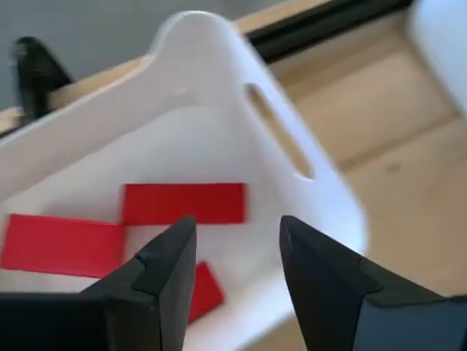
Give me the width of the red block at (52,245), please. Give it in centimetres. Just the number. 2.9
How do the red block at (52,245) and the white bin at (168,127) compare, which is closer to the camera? red block
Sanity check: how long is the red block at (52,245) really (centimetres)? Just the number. 6.3
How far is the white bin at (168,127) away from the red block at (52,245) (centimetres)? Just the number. 10.2
